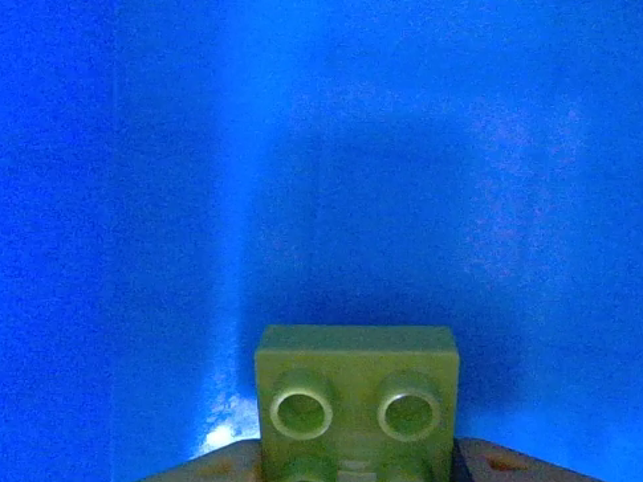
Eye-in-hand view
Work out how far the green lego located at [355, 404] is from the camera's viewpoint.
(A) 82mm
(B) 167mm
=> A
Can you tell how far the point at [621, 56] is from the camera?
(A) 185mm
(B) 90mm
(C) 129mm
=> B
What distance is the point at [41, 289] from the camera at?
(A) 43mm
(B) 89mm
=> B
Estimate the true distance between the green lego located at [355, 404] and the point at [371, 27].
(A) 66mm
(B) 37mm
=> A
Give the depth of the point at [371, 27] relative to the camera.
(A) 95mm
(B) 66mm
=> A
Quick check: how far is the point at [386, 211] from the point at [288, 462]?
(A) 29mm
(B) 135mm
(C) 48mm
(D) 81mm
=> C
